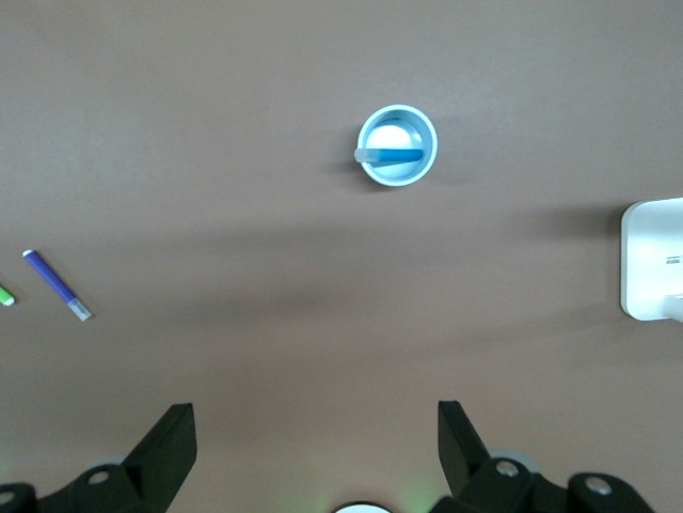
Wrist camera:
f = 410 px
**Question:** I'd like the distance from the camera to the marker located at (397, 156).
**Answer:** approximately 514 mm

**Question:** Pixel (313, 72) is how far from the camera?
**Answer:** approximately 545 mm

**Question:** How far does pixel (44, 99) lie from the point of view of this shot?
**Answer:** approximately 572 mm

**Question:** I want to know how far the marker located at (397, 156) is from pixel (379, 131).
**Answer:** approximately 51 mm

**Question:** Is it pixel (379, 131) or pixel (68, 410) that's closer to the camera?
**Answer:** pixel (379, 131)

